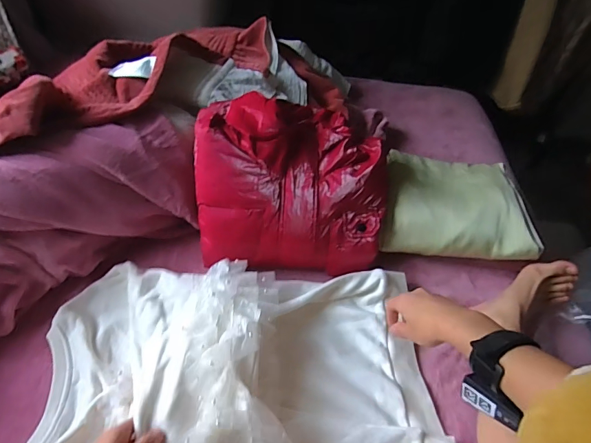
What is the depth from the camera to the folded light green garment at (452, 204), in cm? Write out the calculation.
Edges: (381, 234), (544, 247)
Real size across the line of sight ≈ 31.8 cm
Size in the image = √((544 − 381)² + (247 − 234)²) = 164 px
Focal length ≈ 400 px
Distance = focal length × real size / size in the image = 400 × 31.8 / 164 = 77.6 cm
